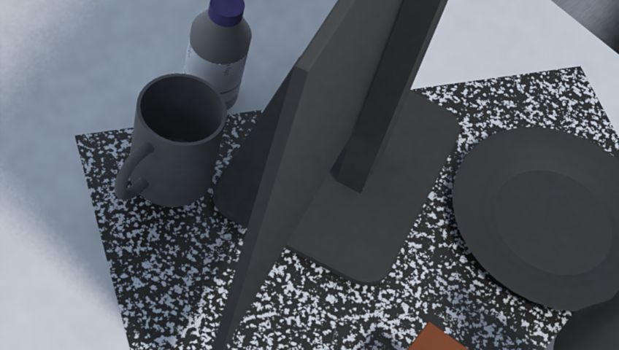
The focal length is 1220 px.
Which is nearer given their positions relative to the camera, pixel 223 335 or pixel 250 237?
pixel 250 237

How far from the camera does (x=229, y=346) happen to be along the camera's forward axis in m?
0.989

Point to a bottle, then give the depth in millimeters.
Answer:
(220, 47), 1048 millimeters

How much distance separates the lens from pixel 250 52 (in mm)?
1170

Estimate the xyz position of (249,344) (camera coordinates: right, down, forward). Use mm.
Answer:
(-49, 138, 993)

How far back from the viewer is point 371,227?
107.0 centimetres

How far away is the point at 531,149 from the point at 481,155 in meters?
0.054

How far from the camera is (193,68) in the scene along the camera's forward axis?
107.9 centimetres

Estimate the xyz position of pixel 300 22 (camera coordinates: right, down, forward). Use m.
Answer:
(-0.009, -0.151, 1.205)

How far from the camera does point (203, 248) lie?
3.399 ft

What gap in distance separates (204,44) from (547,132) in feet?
1.134

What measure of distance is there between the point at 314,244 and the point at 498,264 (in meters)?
0.164

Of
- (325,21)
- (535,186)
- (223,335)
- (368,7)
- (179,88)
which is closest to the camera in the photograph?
(325,21)

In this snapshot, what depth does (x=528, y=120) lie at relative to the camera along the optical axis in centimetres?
118.9

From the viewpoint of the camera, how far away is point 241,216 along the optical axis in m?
1.050

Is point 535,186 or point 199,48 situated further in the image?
point 535,186

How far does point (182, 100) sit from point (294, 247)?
0.520 feet

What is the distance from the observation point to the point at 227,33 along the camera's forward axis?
104.3 centimetres

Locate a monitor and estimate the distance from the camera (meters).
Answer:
(310, 136), 0.769 meters
